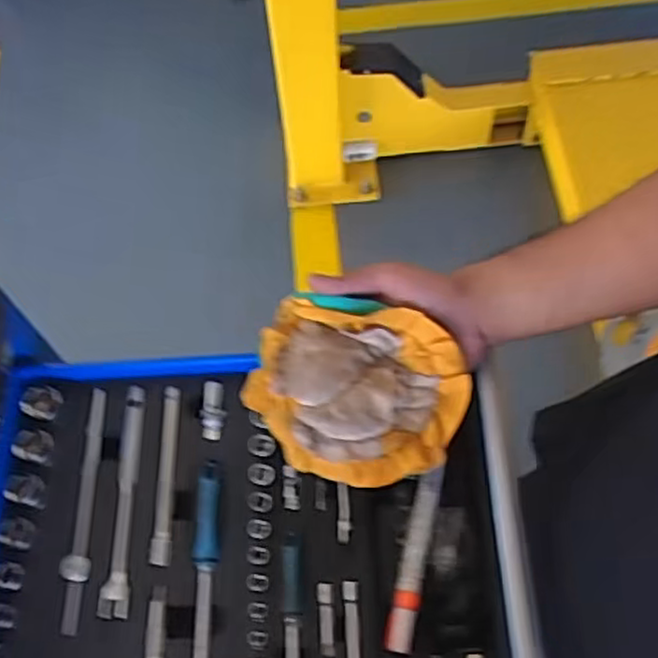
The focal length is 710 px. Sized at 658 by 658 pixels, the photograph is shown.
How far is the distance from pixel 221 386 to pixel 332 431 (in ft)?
0.434

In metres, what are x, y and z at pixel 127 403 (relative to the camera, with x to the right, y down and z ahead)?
(-0.170, 0.063, 0.589)

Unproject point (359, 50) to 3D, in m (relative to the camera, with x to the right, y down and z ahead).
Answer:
(0.070, -0.648, 1.672)

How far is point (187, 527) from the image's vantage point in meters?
0.533

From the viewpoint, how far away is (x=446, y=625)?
512mm

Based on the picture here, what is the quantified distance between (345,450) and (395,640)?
0.459ft

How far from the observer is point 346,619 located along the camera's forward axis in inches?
19.60

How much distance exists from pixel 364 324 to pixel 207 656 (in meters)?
0.262

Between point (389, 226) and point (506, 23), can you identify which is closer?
point (389, 226)

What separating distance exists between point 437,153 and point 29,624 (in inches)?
66.34

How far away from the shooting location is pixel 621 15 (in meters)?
2.538

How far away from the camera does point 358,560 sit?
0.519 metres

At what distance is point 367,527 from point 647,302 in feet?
0.850

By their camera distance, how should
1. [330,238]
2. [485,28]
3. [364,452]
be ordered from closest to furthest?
[364,452], [330,238], [485,28]

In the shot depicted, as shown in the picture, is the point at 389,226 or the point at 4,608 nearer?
the point at 4,608

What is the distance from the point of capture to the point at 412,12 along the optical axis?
7.226ft

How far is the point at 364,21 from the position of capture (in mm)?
2170

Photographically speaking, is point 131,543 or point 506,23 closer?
point 131,543

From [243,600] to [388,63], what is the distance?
1.495 meters

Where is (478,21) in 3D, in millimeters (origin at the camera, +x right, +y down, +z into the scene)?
(480, -987, 2324)

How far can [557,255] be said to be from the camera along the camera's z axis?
50.9 cm

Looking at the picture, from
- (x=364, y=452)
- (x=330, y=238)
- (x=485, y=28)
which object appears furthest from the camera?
(x=485, y=28)

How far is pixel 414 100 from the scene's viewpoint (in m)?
1.809
